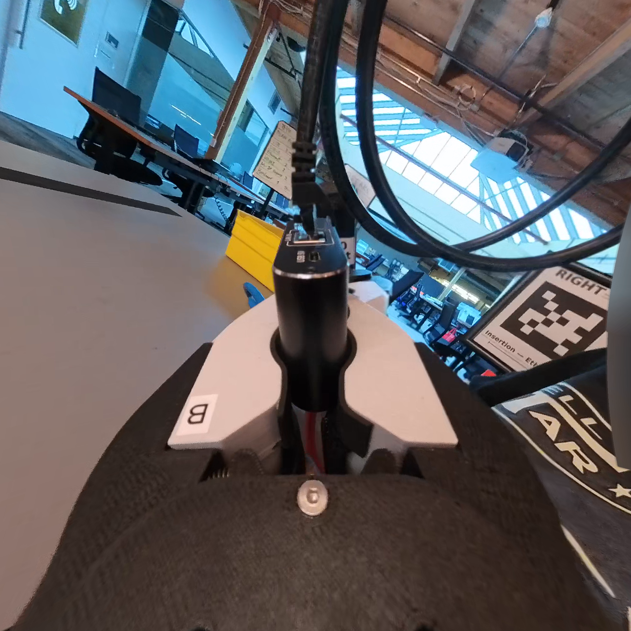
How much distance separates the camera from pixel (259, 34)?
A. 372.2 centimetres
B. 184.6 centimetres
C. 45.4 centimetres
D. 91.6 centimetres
A

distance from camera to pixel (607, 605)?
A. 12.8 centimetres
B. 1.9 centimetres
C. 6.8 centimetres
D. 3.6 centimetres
A

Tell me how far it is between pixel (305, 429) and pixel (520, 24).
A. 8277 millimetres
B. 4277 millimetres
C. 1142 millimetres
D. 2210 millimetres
B

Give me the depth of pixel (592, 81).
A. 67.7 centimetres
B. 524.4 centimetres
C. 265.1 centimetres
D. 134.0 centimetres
C

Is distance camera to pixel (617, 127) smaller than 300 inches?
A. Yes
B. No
A

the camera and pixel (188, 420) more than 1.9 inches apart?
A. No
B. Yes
B

